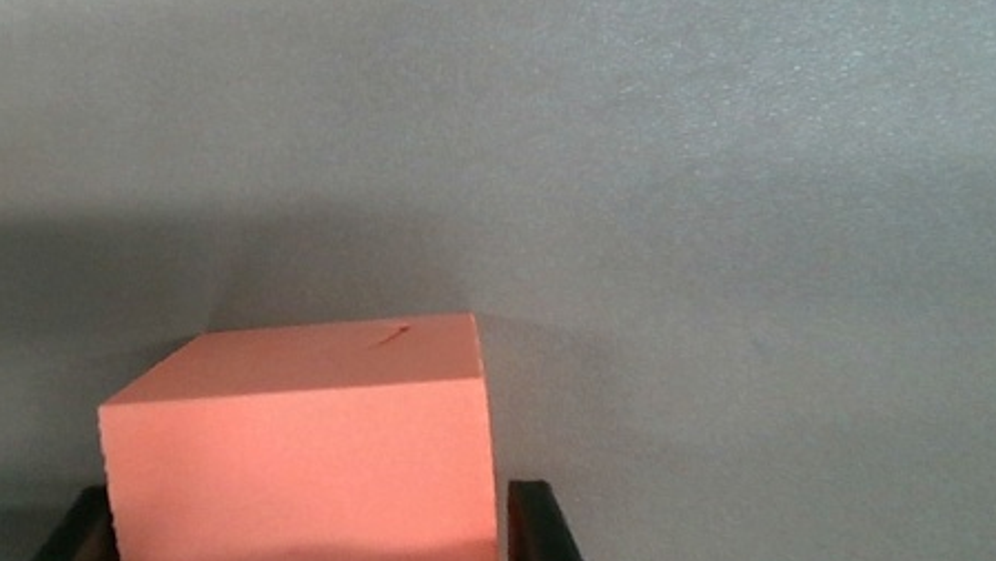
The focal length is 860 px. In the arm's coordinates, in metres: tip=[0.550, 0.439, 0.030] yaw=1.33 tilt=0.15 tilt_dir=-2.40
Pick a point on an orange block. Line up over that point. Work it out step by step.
Orange block: at (302, 535)
Going straight down, the gripper lands at: (316, 515)
Gap right in the picture ~ 0.003 m
Gap up in the picture ~ 0.008 m (as if seen from straight overhead; perspective puts the point's pixel below the landing spot)
Picture right, in the arm's axes = (cos(yaw), sin(yaw)) = (cos(1.33), sin(1.33)) = (0.238, 0.971)
Picture up, in the arm's axes = (-sin(yaw), cos(yaw)) = (-0.971, 0.238)
Move = gap right * picture right + gap up * picture up = 0.003 * (0.238, 0.971) + 0.008 * (-0.971, 0.238) = (-0.007, 0.005) m
New position = tip + move = (0.550, 0.439) + (-0.007, 0.005) = (0.543, 0.444) m
Length of the move = sqrt((-0.007)**2 + 0.005**2) = 0.009 m
Lined up to begin with (within 0.02 m)? 0.009 < 0.02, so yes
